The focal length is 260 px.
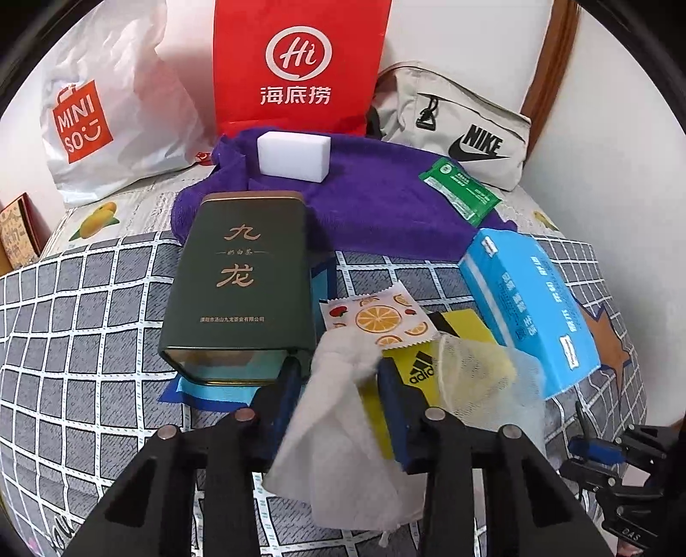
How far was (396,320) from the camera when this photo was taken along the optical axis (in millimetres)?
160

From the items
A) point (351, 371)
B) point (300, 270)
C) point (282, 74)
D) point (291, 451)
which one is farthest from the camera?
point (282, 74)

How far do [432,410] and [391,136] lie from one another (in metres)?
0.427

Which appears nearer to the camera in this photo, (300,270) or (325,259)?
(300,270)

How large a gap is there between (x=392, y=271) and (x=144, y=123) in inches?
12.88

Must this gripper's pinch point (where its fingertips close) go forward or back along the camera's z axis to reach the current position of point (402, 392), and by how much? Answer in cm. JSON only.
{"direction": "back", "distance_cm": 3.9}

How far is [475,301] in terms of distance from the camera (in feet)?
0.746

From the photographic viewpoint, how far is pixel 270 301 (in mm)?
123

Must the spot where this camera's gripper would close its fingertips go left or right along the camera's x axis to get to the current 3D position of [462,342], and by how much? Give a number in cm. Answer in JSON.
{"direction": "right", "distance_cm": 6.6}

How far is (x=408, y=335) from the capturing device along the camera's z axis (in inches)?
5.85

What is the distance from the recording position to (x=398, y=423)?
0.080 m

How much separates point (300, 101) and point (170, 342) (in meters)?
0.347

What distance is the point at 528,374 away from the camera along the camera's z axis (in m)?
0.133

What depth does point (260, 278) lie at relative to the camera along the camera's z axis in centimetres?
12.9

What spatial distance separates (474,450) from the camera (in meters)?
0.063

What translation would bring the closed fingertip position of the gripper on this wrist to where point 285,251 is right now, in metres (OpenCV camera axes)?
(-0.029, -0.061, 0.012)

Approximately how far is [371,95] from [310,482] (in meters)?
0.425

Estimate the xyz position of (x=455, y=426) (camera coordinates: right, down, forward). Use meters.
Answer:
(0.037, 0.041, 0.070)

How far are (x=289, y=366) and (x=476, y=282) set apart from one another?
19.2 cm

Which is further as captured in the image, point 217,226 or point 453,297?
point 453,297

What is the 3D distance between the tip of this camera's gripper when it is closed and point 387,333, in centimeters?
3.8

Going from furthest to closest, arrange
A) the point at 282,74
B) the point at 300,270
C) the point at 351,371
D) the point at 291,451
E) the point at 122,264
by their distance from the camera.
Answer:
the point at 282,74 > the point at 122,264 > the point at 300,270 > the point at 351,371 > the point at 291,451

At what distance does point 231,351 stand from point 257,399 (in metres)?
0.032

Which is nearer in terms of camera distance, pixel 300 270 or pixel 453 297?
pixel 300 270

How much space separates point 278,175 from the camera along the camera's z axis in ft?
0.932

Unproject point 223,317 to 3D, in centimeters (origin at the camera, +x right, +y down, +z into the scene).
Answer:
(-5.3, 0.9, 11.4)

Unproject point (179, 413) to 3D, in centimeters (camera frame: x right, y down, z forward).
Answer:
(-9.9, 7.2, 13.1)
